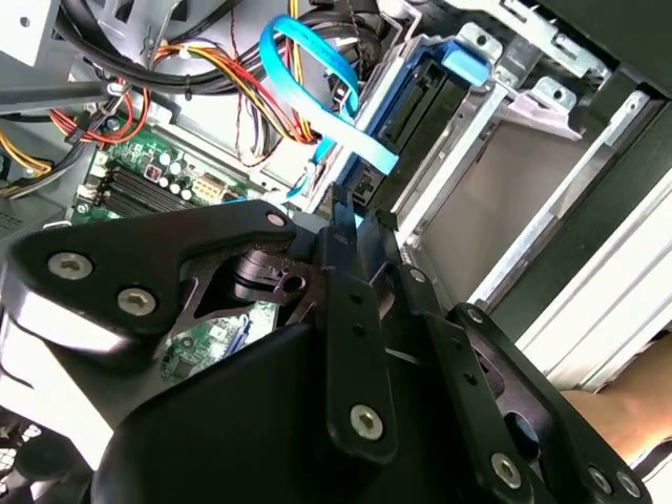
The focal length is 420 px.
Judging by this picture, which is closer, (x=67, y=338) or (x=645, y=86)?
(x=67, y=338)

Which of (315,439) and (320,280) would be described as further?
(320,280)

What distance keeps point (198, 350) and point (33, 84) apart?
0.809 ft

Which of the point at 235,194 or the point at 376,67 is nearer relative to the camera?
the point at 376,67

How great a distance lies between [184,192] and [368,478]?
0.288 metres

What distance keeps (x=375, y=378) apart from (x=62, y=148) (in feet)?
1.124

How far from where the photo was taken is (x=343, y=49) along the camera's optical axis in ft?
0.879

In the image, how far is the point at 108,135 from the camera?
0.285 metres

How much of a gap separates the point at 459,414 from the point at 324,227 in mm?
67

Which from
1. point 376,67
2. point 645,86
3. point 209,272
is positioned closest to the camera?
point 209,272

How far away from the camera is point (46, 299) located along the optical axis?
6.0cm

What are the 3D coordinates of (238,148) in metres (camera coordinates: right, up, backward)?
(-0.073, 0.078, -0.318)

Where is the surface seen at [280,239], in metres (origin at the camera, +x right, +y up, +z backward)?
(-0.014, 0.003, -0.107)

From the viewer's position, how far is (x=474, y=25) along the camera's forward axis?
0.486ft

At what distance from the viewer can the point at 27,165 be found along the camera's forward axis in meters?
0.268

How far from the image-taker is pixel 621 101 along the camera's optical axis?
14.8 centimetres

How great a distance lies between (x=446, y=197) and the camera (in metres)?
0.335

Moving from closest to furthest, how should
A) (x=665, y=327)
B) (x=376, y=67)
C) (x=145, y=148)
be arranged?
(x=376, y=67)
(x=145, y=148)
(x=665, y=327)

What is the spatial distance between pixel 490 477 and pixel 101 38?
247 mm

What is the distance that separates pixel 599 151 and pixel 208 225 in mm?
148

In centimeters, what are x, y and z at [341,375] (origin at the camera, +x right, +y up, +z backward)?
(0.1, -2.1, -7.0)

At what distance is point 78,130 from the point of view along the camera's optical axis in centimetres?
26.3

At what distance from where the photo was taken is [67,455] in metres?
0.306
